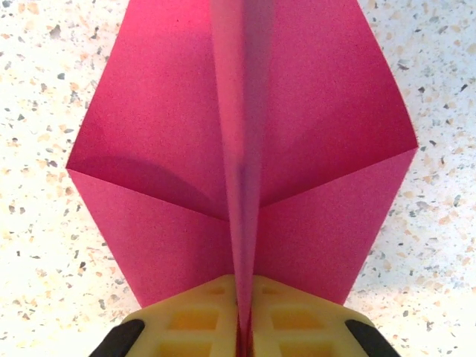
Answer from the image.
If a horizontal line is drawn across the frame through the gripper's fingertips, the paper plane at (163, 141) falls above it.
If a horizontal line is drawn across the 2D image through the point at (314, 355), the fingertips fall above it.
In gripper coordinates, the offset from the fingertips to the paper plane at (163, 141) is 2.3 cm to the left, 4.5 cm up and 1.2 cm forward.
